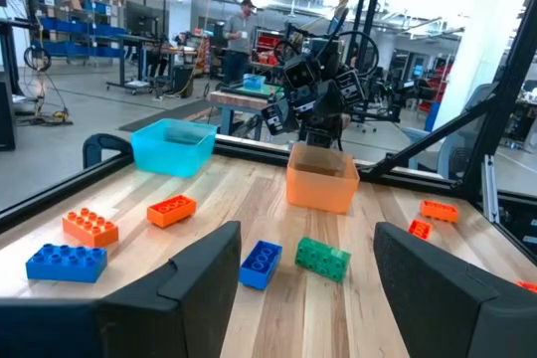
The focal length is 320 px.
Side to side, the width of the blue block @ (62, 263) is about four centimetres.
